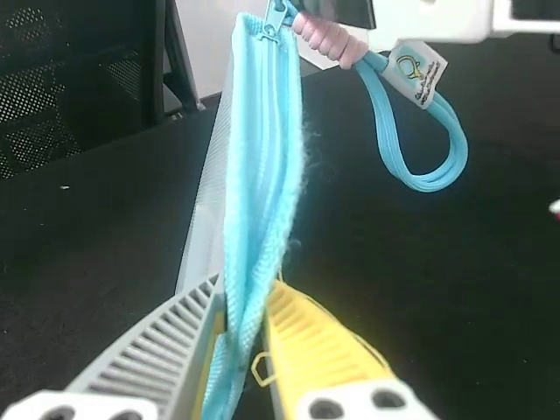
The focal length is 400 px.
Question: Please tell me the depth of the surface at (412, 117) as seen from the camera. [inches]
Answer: 18.3 inches

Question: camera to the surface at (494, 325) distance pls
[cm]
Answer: 27.8 centimeters

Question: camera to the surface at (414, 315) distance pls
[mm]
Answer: 291 millimeters

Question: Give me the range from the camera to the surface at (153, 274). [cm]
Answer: 34.8 centimeters

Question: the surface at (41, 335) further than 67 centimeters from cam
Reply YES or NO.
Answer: NO

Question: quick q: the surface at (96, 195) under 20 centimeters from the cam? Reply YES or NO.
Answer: NO

